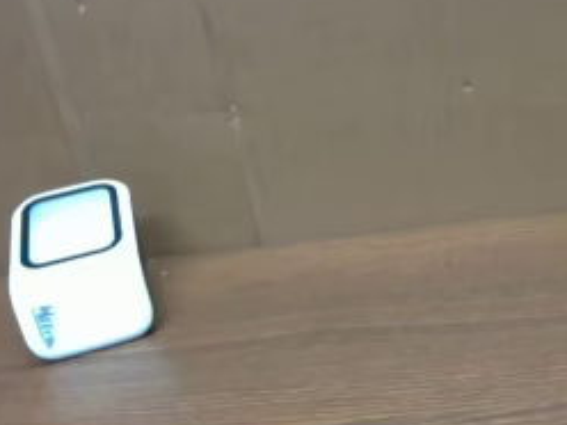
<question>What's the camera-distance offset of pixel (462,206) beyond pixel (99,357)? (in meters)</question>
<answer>0.084</answer>
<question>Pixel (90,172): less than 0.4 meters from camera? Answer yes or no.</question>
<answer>No.</answer>
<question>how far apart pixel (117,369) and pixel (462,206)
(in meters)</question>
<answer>0.307</answer>
